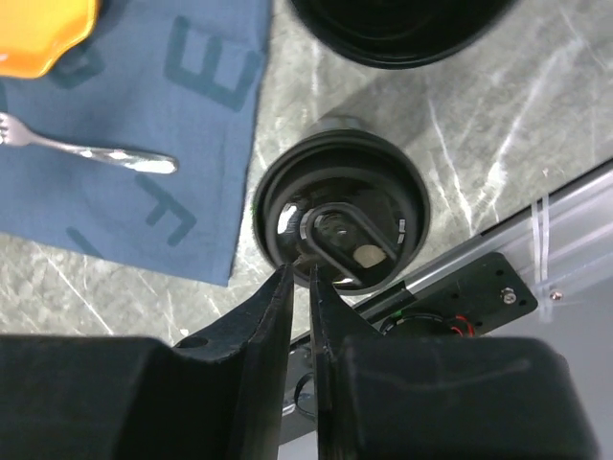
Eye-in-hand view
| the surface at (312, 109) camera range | 255 millimeters |
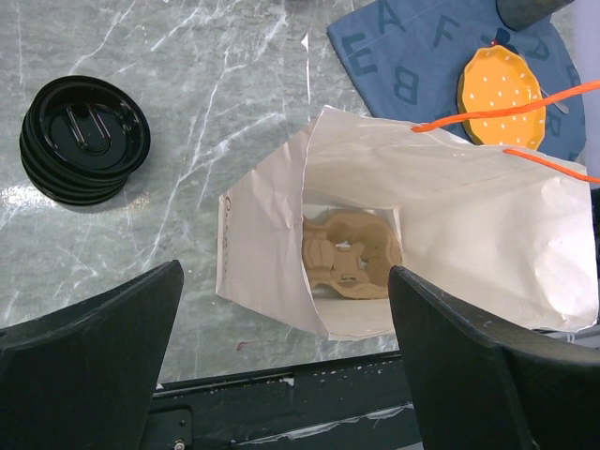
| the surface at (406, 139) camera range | 226 millimeters |
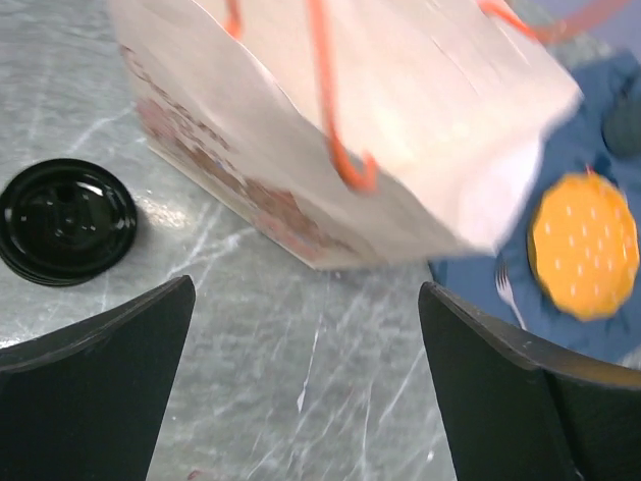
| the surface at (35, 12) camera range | 371 millimeters |
